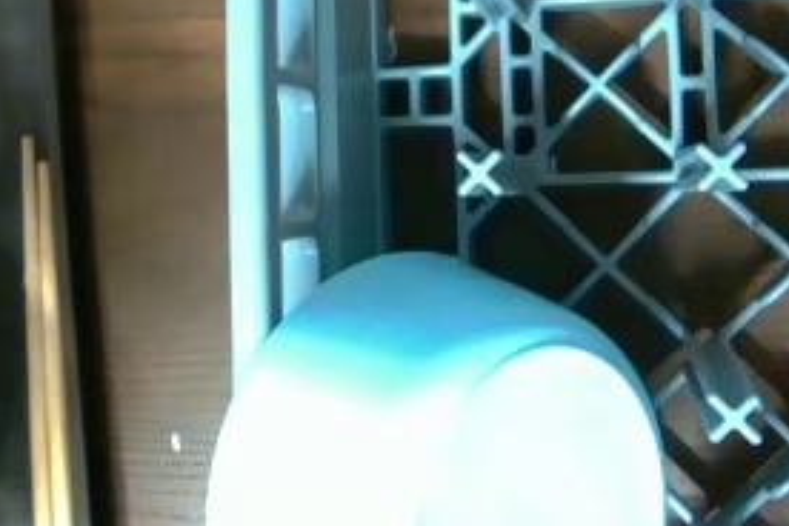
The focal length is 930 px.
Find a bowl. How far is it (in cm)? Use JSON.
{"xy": [438, 475], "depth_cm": 18.8}
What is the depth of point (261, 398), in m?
0.210
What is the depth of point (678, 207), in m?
0.283
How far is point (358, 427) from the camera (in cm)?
19.4
